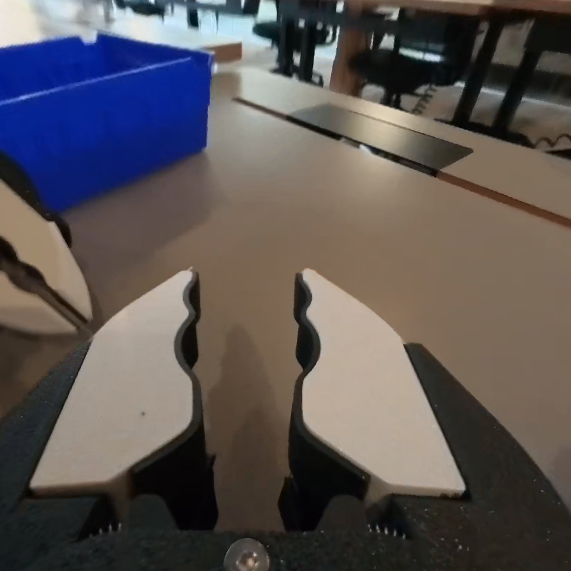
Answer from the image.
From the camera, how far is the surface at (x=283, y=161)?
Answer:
about 0.468 m
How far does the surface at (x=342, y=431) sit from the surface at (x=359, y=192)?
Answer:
about 0.376 m
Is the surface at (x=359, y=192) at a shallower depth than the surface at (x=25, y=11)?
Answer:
yes
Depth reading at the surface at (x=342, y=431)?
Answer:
about 0.070 m
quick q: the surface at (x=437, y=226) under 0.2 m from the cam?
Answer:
no
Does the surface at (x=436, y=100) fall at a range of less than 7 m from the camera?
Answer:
yes
